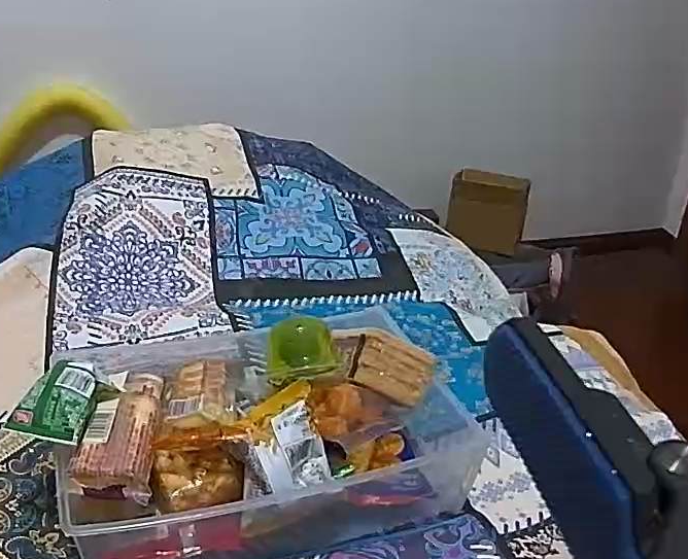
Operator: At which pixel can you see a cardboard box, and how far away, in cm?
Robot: [487, 209], 157 cm
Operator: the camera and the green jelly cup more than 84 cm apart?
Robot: nope
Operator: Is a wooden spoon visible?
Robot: nope
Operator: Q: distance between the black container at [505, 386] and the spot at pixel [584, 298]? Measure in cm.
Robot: black container not visible
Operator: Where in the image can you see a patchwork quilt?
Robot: [132, 264]
